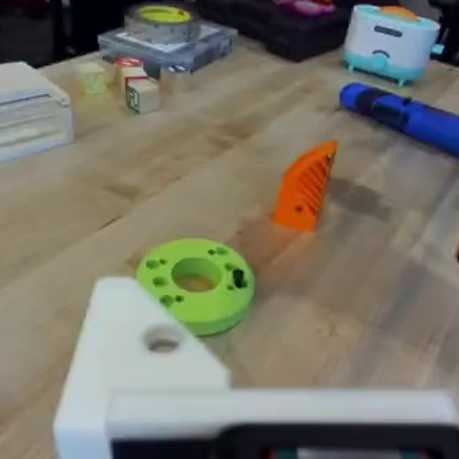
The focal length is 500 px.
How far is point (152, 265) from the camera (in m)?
0.381
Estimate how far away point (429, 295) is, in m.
0.412
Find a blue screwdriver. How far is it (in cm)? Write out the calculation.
Pixel: (450, 131)
Endpoints: (417, 138), (429, 106)
Apparent size = sqrt((429 - 417)**2 + (138 - 106)**2) = 34 px
Physical size ~ 4.1 cm
Distance from the camera = focal length * physical size / apparent size = 500 * 4.1 / 34 = 60.3 cm
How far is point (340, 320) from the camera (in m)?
0.380
